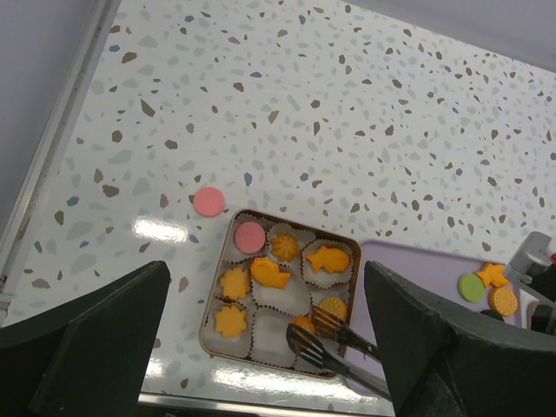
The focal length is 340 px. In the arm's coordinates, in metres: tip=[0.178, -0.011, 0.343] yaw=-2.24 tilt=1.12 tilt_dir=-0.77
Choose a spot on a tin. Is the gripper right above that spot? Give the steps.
Tin: pixel (215, 291)
Going straight down, the gripper lands at: (223, 291)
Error right in the image ≈ -0.011 m
Error up in the image ≈ 0.001 m
Image right, in the arm's axes = (cos(yaw), sin(yaw)) = (cos(-2.24), sin(-2.24)) = (-0.620, -0.784)
Image up, in the arm's axes = (-sin(yaw), cos(yaw)) = (0.784, -0.620)
Move = error right × image right + error up × image up = -0.011 × (-0.620, -0.784) + 0.001 × (0.784, -0.620) = (0.008, 0.008) m
New position = tip + move = (0.178, -0.011) + (0.008, 0.008) = (0.186, -0.003) m
Distance to move = √(0.008² + 0.008²) = 0.011 m
Lined up (within 0.02 m)? 0.011 < 0.02, so yes
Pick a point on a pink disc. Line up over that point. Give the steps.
Pink disc: pixel (208, 200)
Going straight down, the gripper lands at: (223, 291)
Error right in the image ≈ -0.025 m
Error up in the image ≈ 0.128 m
Image right, in the arm's axes = (cos(yaw), sin(yaw)) = (cos(-2.24), sin(-2.24)) = (-0.620, -0.784)
Image up, in the arm's axes = (-sin(yaw), cos(yaw)) = (0.784, -0.620)
Move = error right × image right + error up × image up = -0.025 × (-0.620, -0.784) + 0.128 × (0.784, -0.620) = (0.116, -0.060) m
New position = tip + move = (0.178, -0.011) + (0.116, -0.060) = (0.294, -0.071) m
Distance to move = √(0.116² + (-0.060)²) = 0.131 m
Lined up before moving (within 0.02 m)? 0.131 ≥ 0.02, so no
